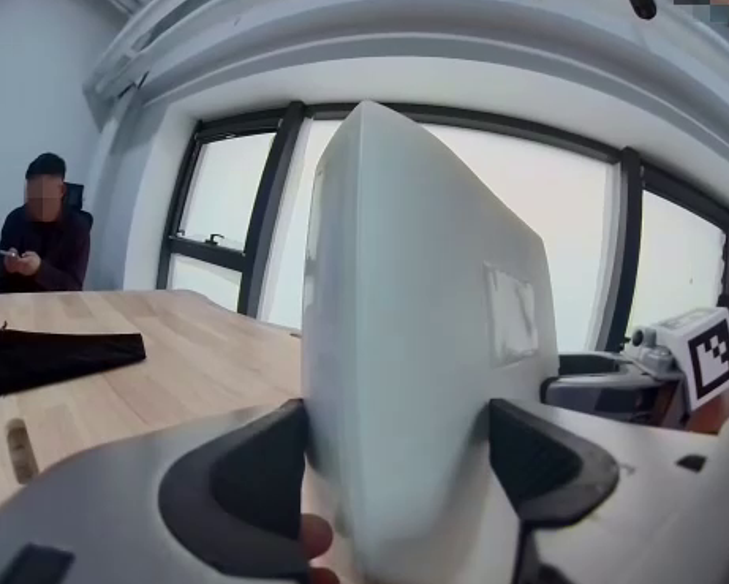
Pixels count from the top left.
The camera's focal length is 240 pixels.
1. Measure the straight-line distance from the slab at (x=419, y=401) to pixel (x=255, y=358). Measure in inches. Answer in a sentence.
The slab at (x=419, y=401) and pixel (x=255, y=358) are 21.9 in apart.
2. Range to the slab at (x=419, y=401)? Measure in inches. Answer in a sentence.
Looking through the camera, the slab at (x=419, y=401) is about 2.7 in away.
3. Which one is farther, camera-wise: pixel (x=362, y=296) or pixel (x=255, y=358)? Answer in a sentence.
Measured from the camera, the farther of pixel (x=362, y=296) and pixel (x=255, y=358) is pixel (x=255, y=358).
